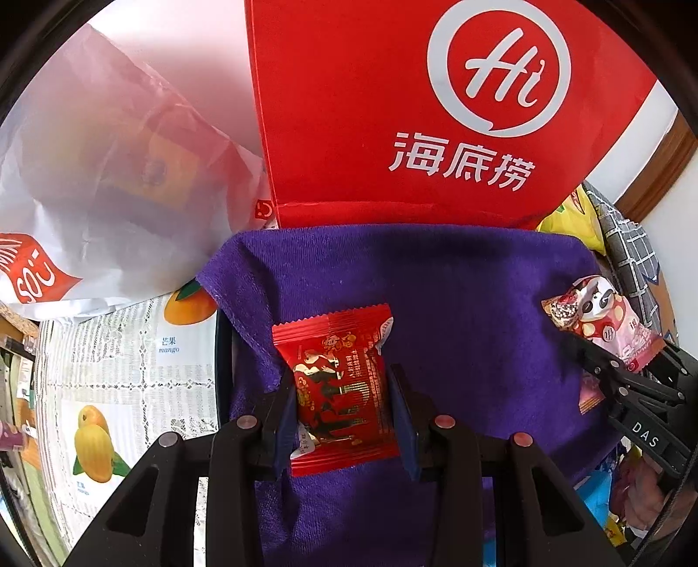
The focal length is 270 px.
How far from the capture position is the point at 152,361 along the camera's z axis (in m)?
0.152

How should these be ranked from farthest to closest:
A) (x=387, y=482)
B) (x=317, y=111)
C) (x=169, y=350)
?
1. (x=169, y=350)
2. (x=387, y=482)
3. (x=317, y=111)

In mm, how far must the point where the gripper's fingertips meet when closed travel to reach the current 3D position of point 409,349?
59

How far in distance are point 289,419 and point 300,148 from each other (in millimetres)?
121

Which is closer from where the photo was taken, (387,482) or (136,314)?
(387,482)

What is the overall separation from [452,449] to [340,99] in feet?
0.448

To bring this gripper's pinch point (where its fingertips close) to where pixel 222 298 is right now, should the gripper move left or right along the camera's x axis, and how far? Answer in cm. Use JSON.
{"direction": "left", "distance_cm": 6.8}

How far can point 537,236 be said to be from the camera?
18.8 centimetres

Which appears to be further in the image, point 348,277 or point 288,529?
point 348,277

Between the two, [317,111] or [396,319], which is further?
[396,319]

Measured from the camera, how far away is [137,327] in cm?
16.0

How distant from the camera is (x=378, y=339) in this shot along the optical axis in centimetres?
11.2

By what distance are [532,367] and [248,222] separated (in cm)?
24.9

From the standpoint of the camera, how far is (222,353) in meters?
0.133

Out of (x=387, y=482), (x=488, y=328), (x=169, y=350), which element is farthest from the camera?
(x=488, y=328)

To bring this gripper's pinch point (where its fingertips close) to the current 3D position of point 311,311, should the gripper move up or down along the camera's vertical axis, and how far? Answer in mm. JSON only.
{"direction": "up", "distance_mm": 29}

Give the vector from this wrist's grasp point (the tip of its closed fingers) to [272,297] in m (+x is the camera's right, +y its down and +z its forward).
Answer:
(-0.046, -0.038, 0.039)

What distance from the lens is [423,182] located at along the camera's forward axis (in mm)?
144

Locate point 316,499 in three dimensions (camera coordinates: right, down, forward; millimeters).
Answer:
(-16, 116, 127)

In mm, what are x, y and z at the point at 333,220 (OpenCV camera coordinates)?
(-7, -53, 166)

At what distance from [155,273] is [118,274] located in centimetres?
2.7

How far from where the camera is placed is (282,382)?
0.100 meters

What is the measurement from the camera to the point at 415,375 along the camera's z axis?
0.537 feet

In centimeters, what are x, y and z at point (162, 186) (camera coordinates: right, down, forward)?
(-9.4, -6.0, 10.6)

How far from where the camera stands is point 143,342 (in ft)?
0.513

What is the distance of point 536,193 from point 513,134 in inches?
2.49

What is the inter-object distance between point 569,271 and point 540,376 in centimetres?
12.1
